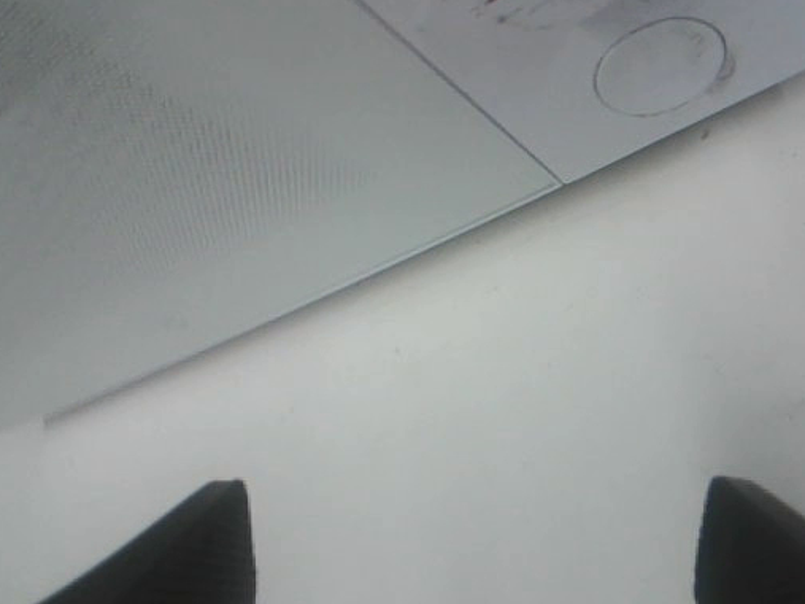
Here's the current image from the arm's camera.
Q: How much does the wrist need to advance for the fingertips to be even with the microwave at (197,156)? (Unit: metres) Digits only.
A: 0.142
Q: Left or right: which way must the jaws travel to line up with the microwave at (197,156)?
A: left
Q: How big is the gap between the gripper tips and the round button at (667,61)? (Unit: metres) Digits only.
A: 0.151
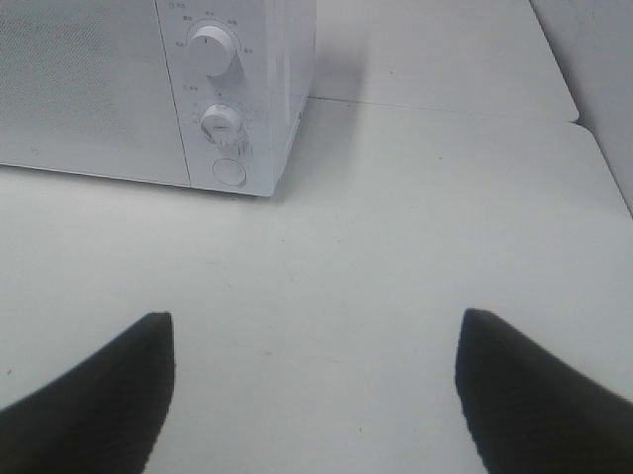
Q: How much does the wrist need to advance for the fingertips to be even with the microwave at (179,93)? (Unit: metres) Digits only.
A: 0.378
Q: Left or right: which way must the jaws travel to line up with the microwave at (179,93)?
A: left
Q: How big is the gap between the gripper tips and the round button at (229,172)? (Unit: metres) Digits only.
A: 0.420
